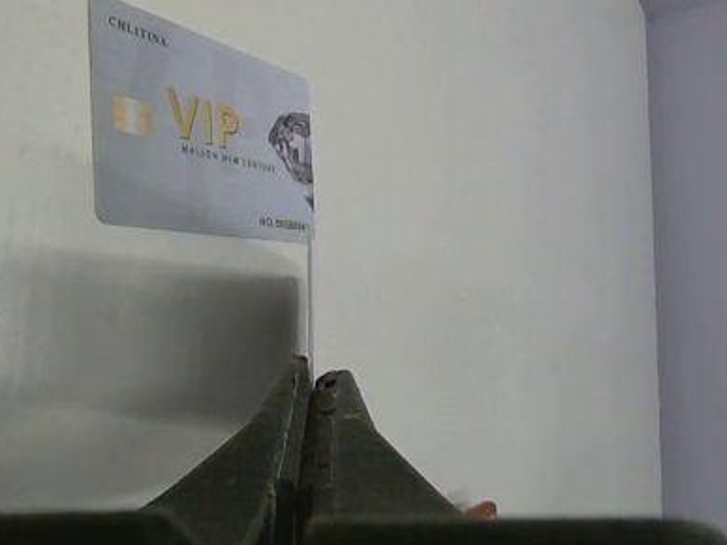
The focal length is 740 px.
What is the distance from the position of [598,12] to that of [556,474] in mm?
392

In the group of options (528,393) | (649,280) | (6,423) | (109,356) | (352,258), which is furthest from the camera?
(649,280)

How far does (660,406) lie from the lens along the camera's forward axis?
750 mm

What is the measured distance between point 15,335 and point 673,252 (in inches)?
29.33

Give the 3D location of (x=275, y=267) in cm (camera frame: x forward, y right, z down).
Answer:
(22.0, -2.6, -0.1)

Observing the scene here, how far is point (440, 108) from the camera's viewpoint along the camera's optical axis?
1.084 feet

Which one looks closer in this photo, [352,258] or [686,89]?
[352,258]

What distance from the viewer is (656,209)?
0.794 m

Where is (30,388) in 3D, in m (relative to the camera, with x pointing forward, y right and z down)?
(0.147, -0.067, 0.023)

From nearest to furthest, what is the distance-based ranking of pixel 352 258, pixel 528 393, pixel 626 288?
1. pixel 352 258
2. pixel 528 393
3. pixel 626 288

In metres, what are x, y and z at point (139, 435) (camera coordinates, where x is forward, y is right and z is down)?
(0.170, -0.052, 0.038)

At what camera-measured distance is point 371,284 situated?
26.6 centimetres

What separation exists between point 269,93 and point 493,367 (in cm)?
19.4

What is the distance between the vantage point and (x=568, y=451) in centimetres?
46.0

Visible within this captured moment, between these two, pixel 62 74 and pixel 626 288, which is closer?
pixel 62 74

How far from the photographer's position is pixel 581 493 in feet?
1.567

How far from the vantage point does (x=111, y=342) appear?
0.166 metres

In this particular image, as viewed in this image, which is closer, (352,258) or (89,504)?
(89,504)

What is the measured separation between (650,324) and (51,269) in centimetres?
67.9

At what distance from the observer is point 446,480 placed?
1.010 feet

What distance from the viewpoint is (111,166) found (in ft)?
0.555

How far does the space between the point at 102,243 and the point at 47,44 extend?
0.044 meters
